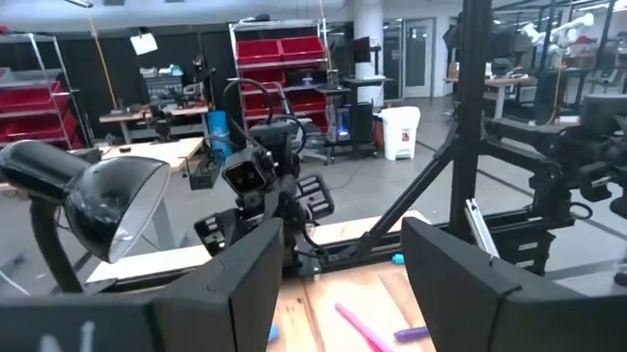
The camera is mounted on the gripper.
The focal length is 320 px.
**Report the depth value at the point at (356, 307). [meters]**
0.519 m

**From the camera's point of view, is the point at (124, 226) or the point at (575, 64) farther away?**
The point at (575, 64)

**Distance, the point at (356, 307) to the point at (575, 64)? [meters]**
5.736 m

**Which one is closer to the lens, the point at (312, 147) or the point at (506, 196), in this image?**
The point at (506, 196)

**What depth does the camera see the point at (433, 289) at? [meters]**
0.084 m

